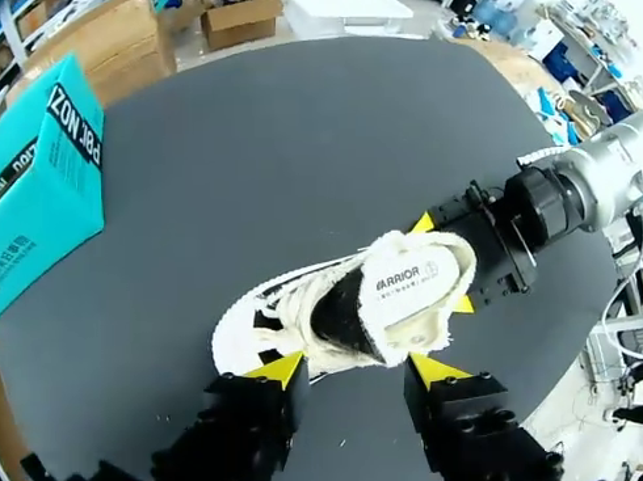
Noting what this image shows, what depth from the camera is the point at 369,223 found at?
0.30 metres

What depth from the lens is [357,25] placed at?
577 mm

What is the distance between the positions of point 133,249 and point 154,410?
0.17 m

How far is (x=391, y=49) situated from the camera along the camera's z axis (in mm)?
430

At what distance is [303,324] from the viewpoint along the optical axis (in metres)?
0.18

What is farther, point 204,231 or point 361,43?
point 361,43

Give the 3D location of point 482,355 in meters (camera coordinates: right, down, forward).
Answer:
(0.183, 0.133, 0.261)

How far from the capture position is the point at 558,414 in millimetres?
914

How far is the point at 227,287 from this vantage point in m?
0.26

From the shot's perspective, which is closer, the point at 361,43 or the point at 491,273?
the point at 491,273

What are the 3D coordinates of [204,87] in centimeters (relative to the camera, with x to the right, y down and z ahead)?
(-18.4, -23.1, 34.7)

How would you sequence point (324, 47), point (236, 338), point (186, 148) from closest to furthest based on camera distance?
point (236, 338)
point (186, 148)
point (324, 47)

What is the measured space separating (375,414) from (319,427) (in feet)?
0.19

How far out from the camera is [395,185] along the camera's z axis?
31.9 cm

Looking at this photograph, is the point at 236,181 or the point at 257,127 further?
the point at 257,127

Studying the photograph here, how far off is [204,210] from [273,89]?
203mm

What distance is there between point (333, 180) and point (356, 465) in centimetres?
31.5

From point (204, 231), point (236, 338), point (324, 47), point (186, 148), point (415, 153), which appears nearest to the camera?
point (236, 338)

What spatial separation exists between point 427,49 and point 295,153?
411 mm

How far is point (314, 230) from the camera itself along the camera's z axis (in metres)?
0.29

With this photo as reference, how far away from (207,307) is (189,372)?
0.230ft

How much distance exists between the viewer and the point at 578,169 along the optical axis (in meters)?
0.18

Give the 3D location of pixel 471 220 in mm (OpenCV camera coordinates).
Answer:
(160, -23, 267)
